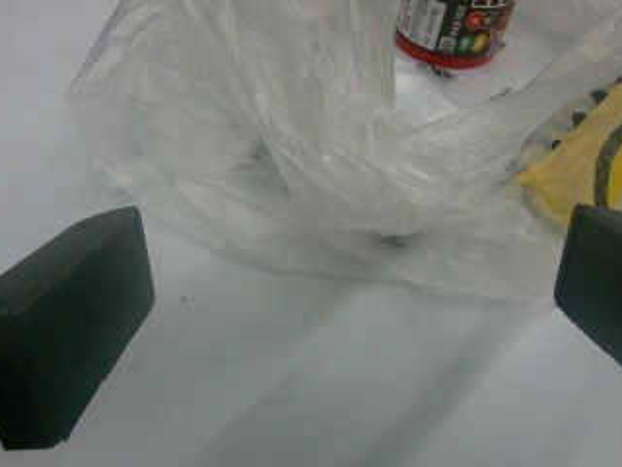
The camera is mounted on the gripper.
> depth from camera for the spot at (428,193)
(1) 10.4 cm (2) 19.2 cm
(1) 10.4 cm
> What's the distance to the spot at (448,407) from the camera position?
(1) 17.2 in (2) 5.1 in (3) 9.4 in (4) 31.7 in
(2) 5.1 in
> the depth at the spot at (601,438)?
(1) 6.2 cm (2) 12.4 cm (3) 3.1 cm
(2) 12.4 cm
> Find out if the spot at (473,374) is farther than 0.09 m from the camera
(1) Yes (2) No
(1) Yes
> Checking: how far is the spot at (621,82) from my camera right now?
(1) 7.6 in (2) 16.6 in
(1) 7.6 in
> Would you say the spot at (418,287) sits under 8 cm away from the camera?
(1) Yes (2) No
(2) No
